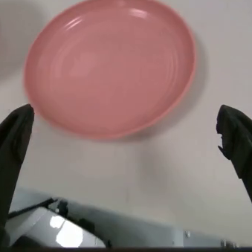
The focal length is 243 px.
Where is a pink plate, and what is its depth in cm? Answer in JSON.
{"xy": [111, 62], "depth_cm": 24.8}
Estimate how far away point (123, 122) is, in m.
0.219
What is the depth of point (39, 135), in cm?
23.1
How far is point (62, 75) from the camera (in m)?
0.254
